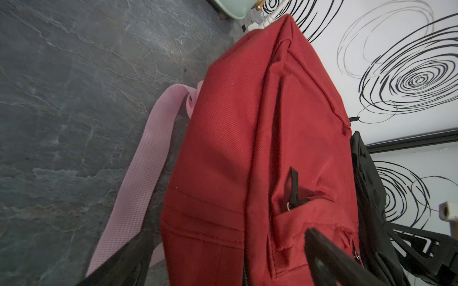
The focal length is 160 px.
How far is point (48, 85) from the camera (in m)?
0.109
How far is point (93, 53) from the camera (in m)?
0.131
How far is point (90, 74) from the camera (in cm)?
12.6
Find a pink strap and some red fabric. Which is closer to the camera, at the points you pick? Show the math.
Pink strap: pixel (123, 227), depth: about 11.9 cm
Red fabric: pixel (269, 122), depth: about 14.0 cm
Compare the depths: 11.9 < 14.0
Closer: pink strap
